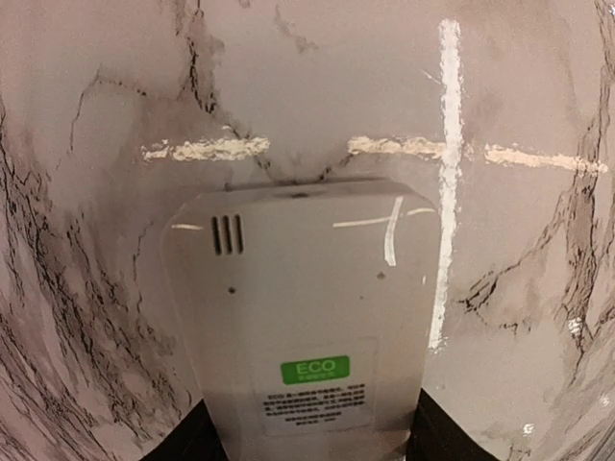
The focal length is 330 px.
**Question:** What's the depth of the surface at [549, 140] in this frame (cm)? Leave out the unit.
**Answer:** 7

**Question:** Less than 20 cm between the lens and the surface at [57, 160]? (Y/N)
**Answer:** Y

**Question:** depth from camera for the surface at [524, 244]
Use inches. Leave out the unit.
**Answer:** 3

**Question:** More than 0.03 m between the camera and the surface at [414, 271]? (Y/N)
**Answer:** Y

